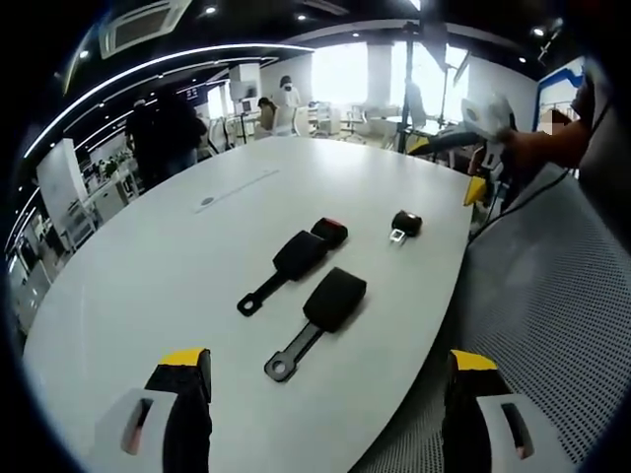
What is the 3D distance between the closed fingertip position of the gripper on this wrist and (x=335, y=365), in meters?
0.11

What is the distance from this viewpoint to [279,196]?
1.547 ft

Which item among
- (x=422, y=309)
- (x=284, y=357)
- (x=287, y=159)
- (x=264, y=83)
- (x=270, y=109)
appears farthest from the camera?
(x=264, y=83)

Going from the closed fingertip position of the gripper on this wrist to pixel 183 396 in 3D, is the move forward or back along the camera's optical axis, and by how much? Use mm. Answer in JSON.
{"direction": "back", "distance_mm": 63}

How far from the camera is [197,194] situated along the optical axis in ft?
1.72

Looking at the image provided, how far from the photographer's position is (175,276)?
11.40 inches

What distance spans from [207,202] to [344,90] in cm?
436.9

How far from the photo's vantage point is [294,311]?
252mm

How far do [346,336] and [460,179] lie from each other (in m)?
0.66

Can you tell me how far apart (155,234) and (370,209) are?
510mm

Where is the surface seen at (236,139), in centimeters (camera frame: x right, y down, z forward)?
(-157.0, -194.8, 302.6)

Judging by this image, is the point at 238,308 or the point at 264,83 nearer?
the point at 238,308

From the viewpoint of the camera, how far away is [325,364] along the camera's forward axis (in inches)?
7.99

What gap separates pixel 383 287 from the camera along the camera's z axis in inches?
10.89

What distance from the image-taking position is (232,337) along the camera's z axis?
22.3 centimetres

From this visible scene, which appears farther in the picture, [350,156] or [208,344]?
[350,156]

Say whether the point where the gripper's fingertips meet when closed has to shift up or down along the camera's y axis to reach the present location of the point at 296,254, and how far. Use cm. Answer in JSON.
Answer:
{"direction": "up", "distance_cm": 5.4}

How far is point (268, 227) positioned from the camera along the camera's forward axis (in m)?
0.38

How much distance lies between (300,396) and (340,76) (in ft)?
15.94

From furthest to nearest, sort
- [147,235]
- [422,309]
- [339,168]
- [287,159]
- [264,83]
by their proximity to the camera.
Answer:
[264,83] > [287,159] > [339,168] > [147,235] > [422,309]

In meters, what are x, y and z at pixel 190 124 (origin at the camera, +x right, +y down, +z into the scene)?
(-1.366, -1.278, 1.493)

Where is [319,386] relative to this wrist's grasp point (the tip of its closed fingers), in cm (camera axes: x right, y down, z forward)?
(-1.0, 8.1, 6.9)

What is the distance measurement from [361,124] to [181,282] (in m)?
4.28

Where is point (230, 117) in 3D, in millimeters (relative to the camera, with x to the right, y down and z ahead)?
(-1731, -2406, 2918)

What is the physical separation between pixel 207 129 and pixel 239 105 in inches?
63.86

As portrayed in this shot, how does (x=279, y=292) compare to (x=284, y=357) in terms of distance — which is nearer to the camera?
(x=284, y=357)

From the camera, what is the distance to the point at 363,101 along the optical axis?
3352 mm
